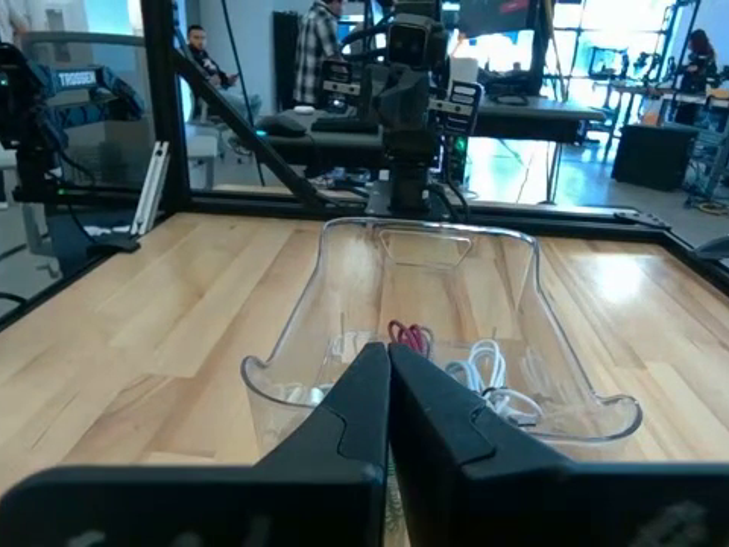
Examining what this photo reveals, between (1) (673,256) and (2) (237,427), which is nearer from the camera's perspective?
(2) (237,427)

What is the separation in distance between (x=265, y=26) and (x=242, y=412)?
4679 millimetres

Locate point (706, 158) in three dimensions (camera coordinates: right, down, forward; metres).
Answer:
(3.201, -1.073, 4.765)

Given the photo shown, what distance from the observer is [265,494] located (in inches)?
1.39

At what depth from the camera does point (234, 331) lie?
1.480 feet

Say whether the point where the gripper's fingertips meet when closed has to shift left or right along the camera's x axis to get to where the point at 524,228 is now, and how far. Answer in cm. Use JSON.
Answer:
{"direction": "right", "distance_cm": 23.2}

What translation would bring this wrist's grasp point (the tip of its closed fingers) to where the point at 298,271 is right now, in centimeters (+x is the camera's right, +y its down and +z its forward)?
(-8.4, -2.2, 47.1)

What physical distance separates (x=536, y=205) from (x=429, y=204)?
0.711 feet

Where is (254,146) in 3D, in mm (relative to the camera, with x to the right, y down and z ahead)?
(-162, -185, 721)

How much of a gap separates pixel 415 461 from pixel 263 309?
16.82 inches

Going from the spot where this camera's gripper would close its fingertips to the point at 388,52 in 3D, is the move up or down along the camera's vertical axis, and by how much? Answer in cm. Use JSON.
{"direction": "up", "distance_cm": 26.4}

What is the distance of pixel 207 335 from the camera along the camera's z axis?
443 millimetres

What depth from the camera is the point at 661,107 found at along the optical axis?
15.545 ft

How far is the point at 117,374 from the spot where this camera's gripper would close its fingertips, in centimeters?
34.7

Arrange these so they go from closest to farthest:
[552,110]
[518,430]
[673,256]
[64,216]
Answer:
[518,430]
[673,256]
[64,216]
[552,110]

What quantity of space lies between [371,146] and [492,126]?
25.8 centimetres

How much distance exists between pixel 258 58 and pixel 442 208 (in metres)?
4.26

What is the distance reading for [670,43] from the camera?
4359mm

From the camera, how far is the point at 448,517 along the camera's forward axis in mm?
65

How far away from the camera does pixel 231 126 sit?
711mm

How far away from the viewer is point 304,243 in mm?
667

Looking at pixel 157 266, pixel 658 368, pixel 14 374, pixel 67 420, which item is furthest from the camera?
pixel 157 266

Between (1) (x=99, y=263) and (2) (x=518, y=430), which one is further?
(1) (x=99, y=263)

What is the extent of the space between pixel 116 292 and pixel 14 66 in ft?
1.31

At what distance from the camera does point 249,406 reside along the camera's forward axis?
35.7 cm

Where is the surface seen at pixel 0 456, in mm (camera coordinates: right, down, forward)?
(-231, 116, 301)

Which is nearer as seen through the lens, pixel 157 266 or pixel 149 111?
pixel 157 266
